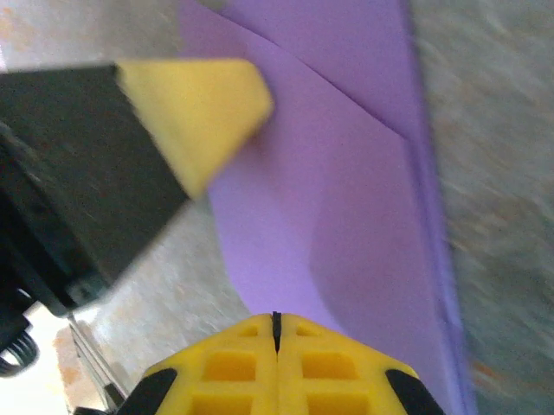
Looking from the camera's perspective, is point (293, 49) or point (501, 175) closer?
point (501, 175)

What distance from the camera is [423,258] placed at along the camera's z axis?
80mm

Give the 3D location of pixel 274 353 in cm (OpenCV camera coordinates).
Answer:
(-0.1, 3.1, 7.0)

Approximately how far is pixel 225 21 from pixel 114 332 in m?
0.333

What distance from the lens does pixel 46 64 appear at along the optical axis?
0.956 feet

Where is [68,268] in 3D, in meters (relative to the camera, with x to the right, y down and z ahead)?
(-0.056, 0.017, 0.089)

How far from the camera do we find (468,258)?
0.237ft

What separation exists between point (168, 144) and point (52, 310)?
60mm

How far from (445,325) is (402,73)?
5.9cm

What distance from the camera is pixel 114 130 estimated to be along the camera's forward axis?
7.6 cm

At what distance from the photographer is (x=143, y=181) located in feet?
0.262

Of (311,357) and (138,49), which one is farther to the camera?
(138,49)

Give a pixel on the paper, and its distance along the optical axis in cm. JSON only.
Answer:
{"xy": [346, 217], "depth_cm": 9.3}

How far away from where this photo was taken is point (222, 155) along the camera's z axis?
0.087 meters

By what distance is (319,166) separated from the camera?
0.316ft

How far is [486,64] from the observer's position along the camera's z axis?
6.2 centimetres

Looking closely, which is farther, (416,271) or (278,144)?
(278,144)

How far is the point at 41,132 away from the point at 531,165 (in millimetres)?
97
